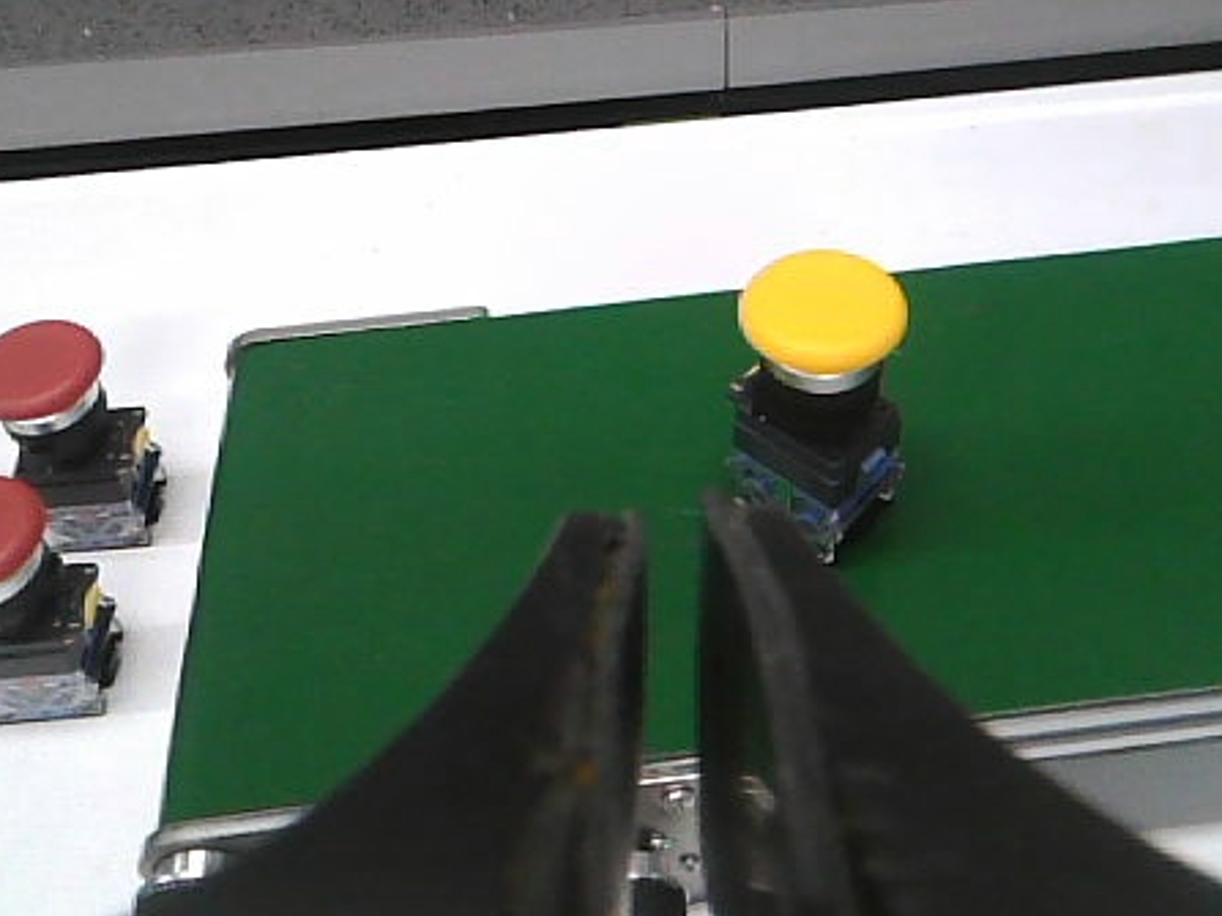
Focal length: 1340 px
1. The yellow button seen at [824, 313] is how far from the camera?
Roughly 30.7 centimeters.
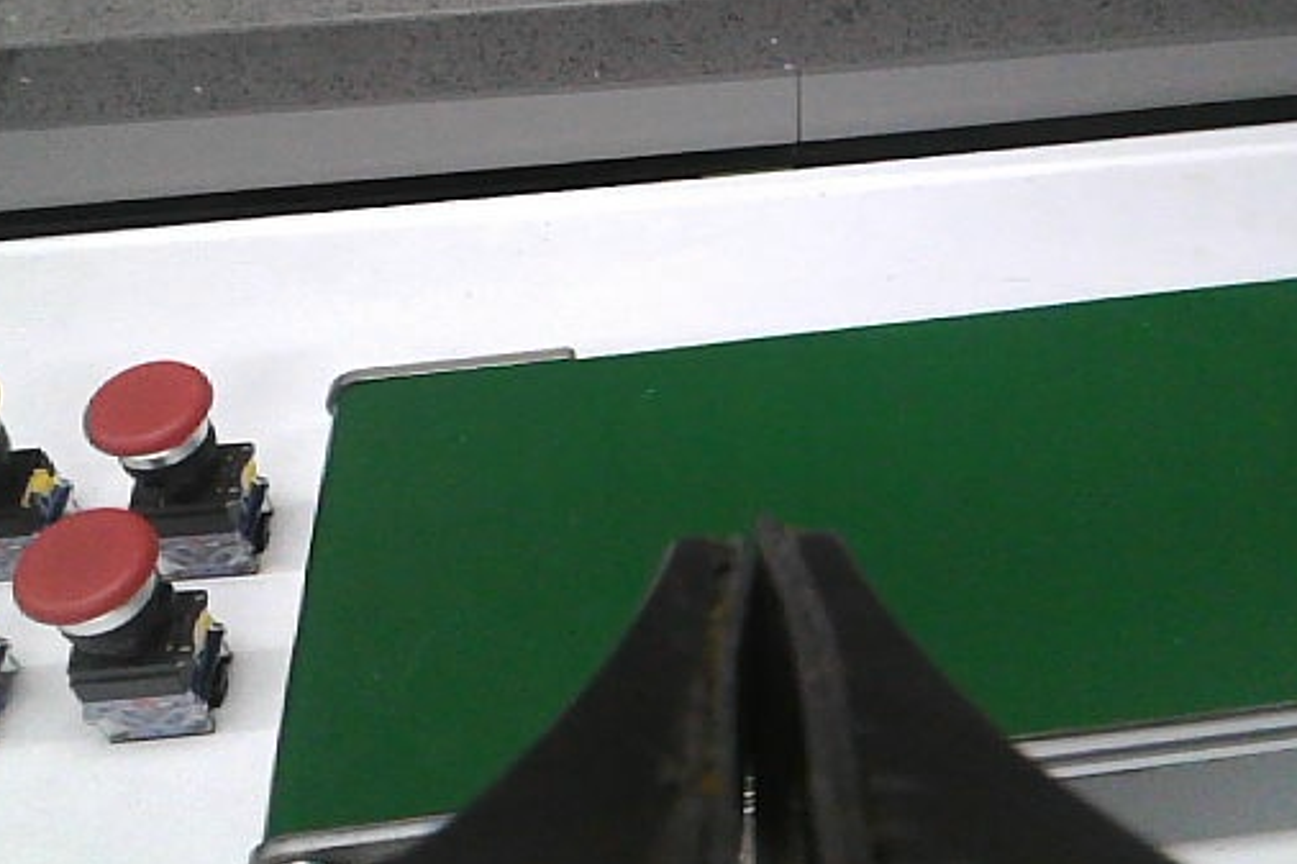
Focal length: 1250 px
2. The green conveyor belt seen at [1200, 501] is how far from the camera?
Roughly 35.9 centimeters.
